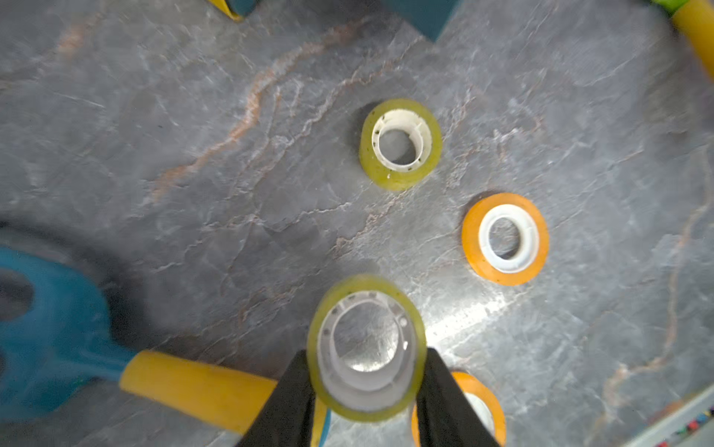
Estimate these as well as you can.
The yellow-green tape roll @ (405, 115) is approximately 4.7 cm in width.
